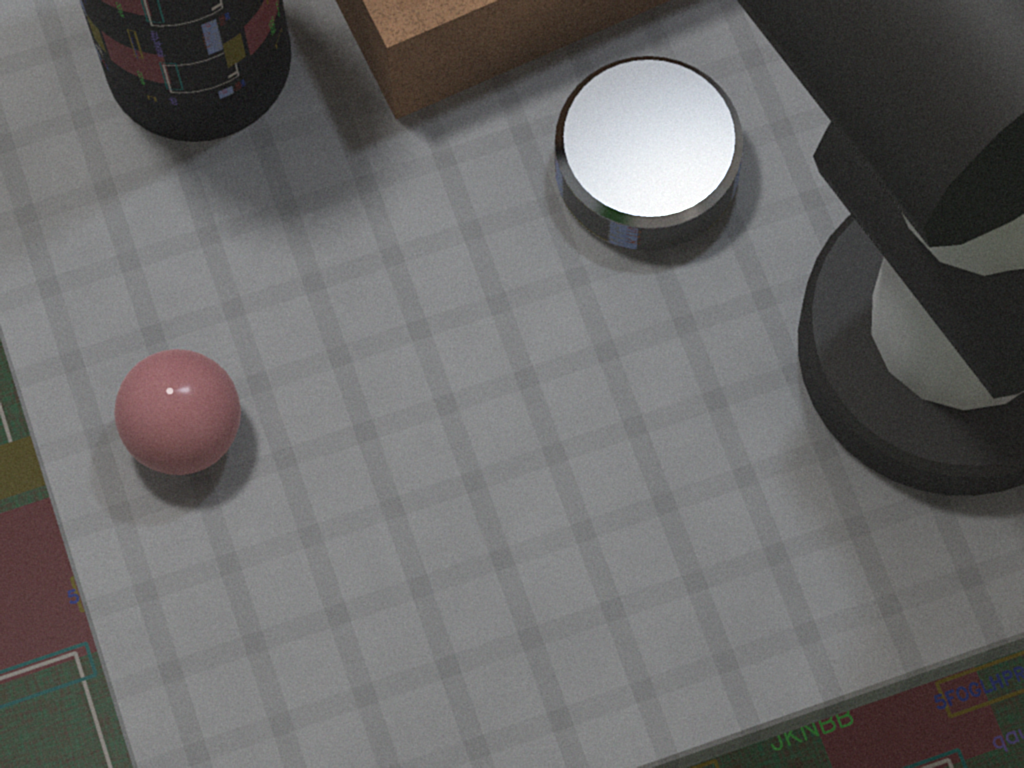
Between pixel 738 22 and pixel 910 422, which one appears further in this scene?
pixel 738 22

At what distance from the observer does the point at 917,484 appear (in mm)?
1258

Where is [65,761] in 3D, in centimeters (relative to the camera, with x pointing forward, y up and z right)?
(209.2, -27.6, -32.6)

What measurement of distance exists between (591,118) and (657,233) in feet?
0.198

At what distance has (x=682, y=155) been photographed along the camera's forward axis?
128.6 cm

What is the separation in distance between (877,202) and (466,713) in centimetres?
29.5

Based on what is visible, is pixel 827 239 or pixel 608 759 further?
pixel 827 239

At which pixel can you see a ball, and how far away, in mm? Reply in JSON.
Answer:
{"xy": [177, 412], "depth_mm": 1229}

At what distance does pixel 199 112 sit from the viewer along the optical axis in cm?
130.1

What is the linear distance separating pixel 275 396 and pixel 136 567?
0.099 meters

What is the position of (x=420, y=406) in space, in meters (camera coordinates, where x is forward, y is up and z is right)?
(1.285, -0.010, -0.041)

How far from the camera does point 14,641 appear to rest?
6.965 ft

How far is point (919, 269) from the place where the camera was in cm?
110.9

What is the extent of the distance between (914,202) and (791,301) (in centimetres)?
44.8

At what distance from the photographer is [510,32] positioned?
1.304m

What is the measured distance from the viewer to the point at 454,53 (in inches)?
51.09

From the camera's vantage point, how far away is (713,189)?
1.281 meters
